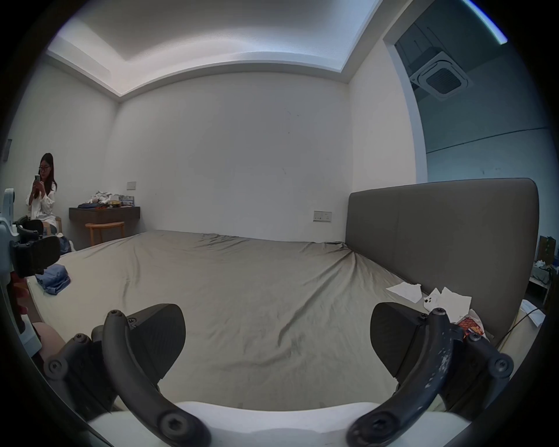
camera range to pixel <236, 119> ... 1.39 m
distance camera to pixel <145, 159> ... 1.38 m
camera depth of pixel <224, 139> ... 1.41 m
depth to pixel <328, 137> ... 1.45 m
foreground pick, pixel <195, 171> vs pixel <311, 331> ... pixel <311, 331>
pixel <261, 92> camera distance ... 1.37 m
